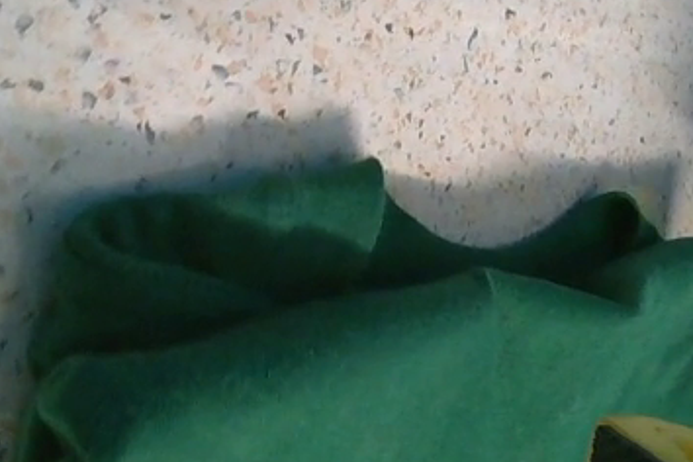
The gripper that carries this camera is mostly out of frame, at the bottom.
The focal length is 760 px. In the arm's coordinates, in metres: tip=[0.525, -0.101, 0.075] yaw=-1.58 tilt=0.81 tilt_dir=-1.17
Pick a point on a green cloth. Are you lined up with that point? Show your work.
Green cloth: pixel (306, 429)
Going straight down, the gripper lands at: (136, 366)
Gap right in the picture ~ 0.032 m
Gap up in the picture ~ -0.021 m
Picture right, in the arm's axes = (cos(yaw), sin(yaw)) = (cos(-1.58), sin(-1.58)) = (-0.009, -1.000)
Picture up, in the arm's axes = (-sin(yaw), cos(yaw)) = (1.000, -0.009)
Move = gap right * picture right + gap up * picture up = 0.032 * (-0.009, -1.000) + (-0.021) * (1.000, -0.009) = (-0.021, -0.032) m
Goal = tip + move = (0.525, -0.101) + (-0.021, -0.032) = (0.504, -0.133) m
Length of the move = sqrt((-0.021)**2 + (-0.032)**2) = 0.038 m
Lined up (within 0.02 m)? 0.038 >= 0.02, so no
